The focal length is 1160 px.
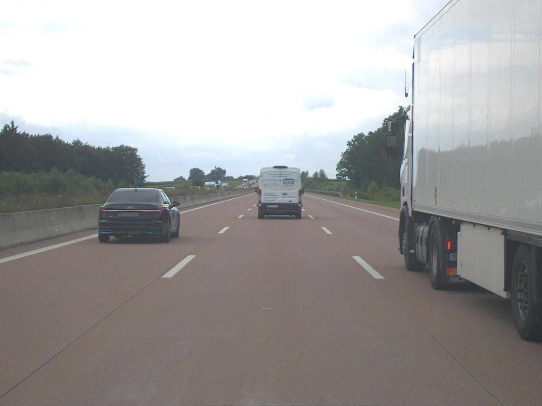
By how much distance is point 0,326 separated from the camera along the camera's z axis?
12.4 m

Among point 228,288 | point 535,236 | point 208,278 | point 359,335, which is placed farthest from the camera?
point 208,278

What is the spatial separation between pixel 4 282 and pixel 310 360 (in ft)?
29.6

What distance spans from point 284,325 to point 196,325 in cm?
96

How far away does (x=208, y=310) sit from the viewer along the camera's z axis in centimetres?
1421

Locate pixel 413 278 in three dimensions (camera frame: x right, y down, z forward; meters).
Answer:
(2.34, 1.23, 19.13)

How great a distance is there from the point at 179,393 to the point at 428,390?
1868 millimetres

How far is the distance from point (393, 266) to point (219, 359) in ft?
39.9

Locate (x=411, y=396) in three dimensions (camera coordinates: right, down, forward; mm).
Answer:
(1030, 1410, 8489)

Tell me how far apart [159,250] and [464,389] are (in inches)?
712

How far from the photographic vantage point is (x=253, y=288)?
1708 cm

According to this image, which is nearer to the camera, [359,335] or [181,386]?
[181,386]

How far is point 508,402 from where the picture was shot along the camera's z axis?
8.27 metres

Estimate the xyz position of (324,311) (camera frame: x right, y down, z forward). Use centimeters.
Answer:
(64, 131, 1409)

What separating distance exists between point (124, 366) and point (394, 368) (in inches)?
89.6

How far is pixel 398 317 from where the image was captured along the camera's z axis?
13566 mm

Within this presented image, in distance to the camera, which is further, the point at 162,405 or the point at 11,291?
the point at 11,291

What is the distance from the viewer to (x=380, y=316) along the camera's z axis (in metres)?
13.5

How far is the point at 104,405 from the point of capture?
26.2 ft

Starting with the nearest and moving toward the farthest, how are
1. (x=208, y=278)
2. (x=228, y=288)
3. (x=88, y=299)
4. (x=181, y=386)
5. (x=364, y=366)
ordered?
(x=181, y=386) → (x=364, y=366) → (x=88, y=299) → (x=228, y=288) → (x=208, y=278)

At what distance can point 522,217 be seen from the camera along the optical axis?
11182 millimetres

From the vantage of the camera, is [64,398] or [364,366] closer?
[64,398]

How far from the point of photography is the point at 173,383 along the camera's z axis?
29.3ft
